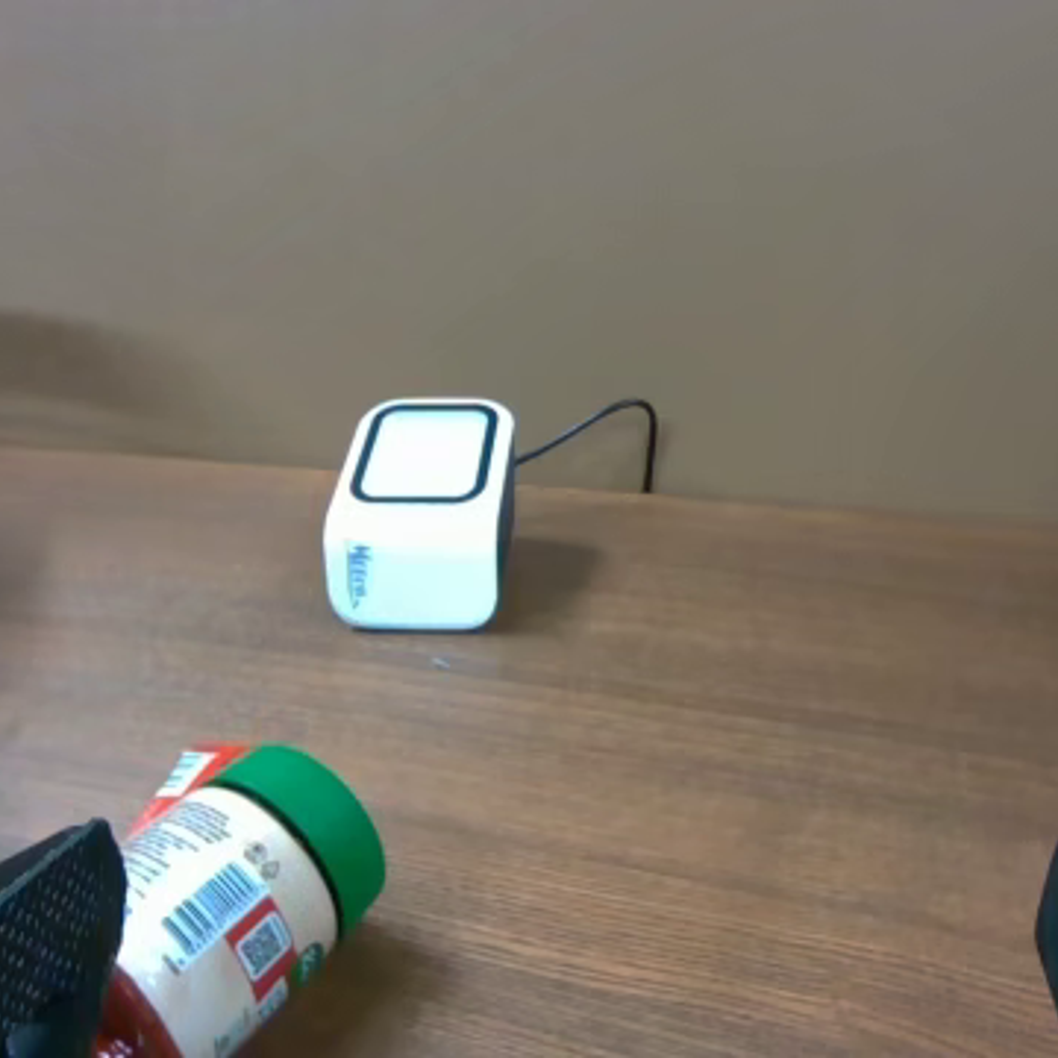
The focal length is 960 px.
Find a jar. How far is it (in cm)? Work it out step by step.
Location: (254, 865)
Endpoints: (133, 836), (294, 986)
Size in pixels = sqrt((294 - 133)**2 + (986 - 836)**2) = 220 px
Actual size ~ 6.1 cm
Distance from the camera = focal length * actual size / size in pixels = 960 * 6.1 / 220 = 26.6 cm
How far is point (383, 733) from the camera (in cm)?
42.0
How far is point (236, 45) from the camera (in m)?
0.593
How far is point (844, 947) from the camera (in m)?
0.311
